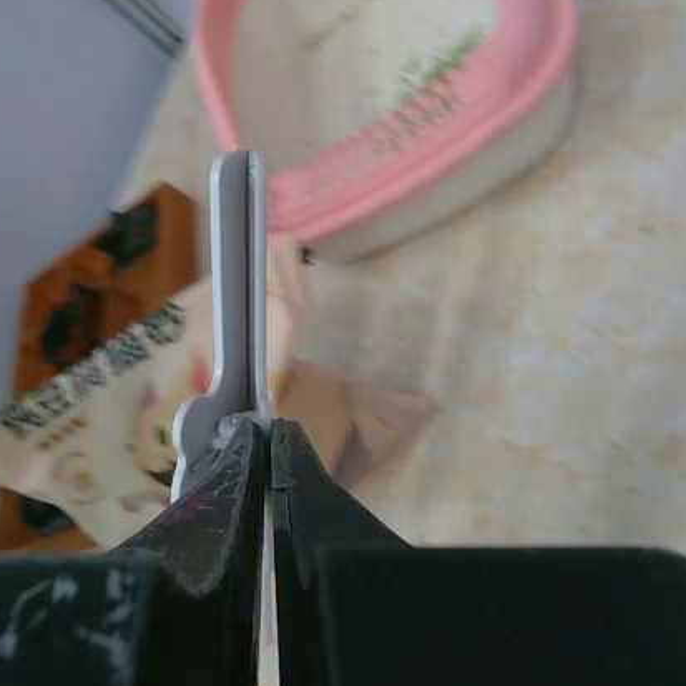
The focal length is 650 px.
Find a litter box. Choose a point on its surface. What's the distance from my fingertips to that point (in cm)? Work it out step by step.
Where the fingertips would meet: pixel (275, 431), depth: about 14.9 cm
Litter box: pixel (394, 72), depth: about 58.3 cm
Ahead = object depth - fingertip depth = 58.3 - 14.9 = 43.4 cm
Right of the fingertips: about 9.6 cm
Down from the fingertips: about -26.3 cm
Total distance = sqrt(ahead^2 + right^2 + down^2) = sqrt(43.4^2 + 9.6^2 + (-26.3)^2) = 51.6 cm
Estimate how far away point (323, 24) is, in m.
0.673
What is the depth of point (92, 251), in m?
0.751
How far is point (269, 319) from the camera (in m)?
0.371
